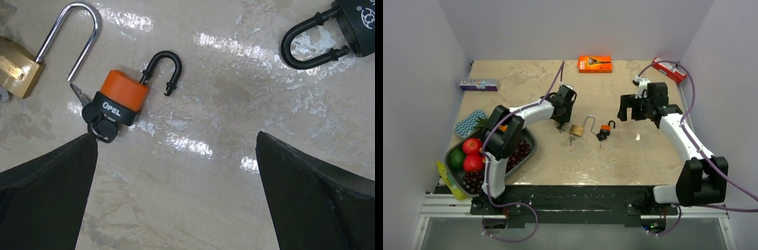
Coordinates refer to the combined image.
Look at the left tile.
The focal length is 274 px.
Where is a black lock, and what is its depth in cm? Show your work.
Pixel: (367, 12)
Edges: (332, 2), (363, 56)
Size in pixels = sqrt((363 - 332)^2 + (56 - 2)^2) = 62 px
True size ≈ 5.2 cm
Distance = focal length * true size / size in pixels = 274 * 5.2 / 62 = 23.0 cm
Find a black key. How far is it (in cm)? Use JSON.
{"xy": [100, 126], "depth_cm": 27.5}
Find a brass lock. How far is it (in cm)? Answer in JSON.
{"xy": [14, 67], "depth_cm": 28.8}
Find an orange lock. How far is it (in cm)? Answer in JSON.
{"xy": [121, 98], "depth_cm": 26.3}
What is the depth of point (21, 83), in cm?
29.1
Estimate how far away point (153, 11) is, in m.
0.267
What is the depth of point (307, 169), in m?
0.094
